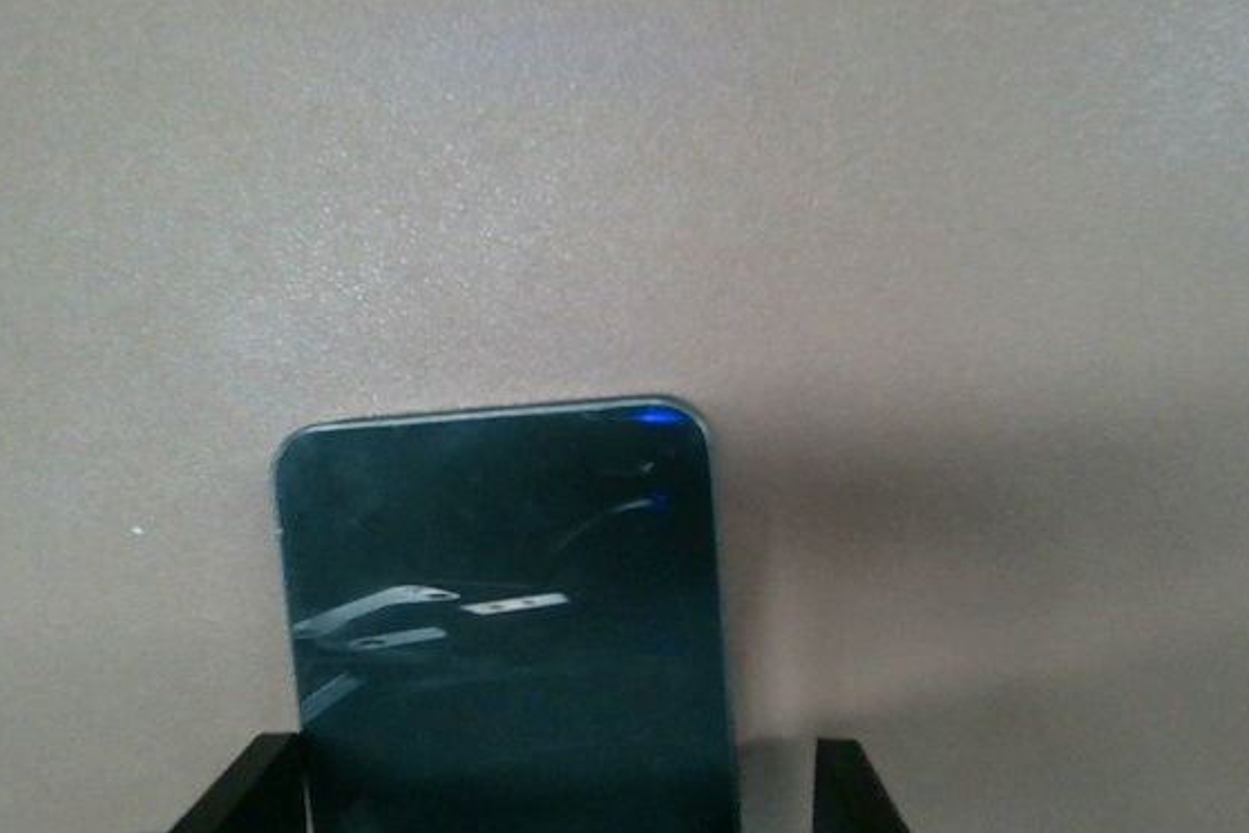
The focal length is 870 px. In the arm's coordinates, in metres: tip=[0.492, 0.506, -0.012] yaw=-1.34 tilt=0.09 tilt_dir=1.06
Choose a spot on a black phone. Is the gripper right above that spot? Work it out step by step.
Black phone: pixel (512, 644)
Where the gripper would land: (569, 760)
Gap right in the picture ≈ -0.007 m
Gap up in the picture ≈ 0.028 m
Picture right, in the arm's axes = (cos(yaw), sin(yaw)) = (cos(-1.34), sin(-1.34)) = (0.229, -0.973)
Picture up, in the arm's axes = (-sin(yaw), cos(yaw)) = (0.973, 0.229)
Move = gap right * picture right + gap up * picture up = -0.007 * (0.229, -0.973) + 0.028 * (0.973, 0.229) = (0.026, 0.013) m
Target = tip + move = (0.492, 0.506) + (0.026, 0.013) = (0.518, 0.519) m
Distance to move = sqrt(0.026^2 + 0.013^2) = 0.029 m
Lined up (within 0.02 m)? 0.029 >= 0.02, so no
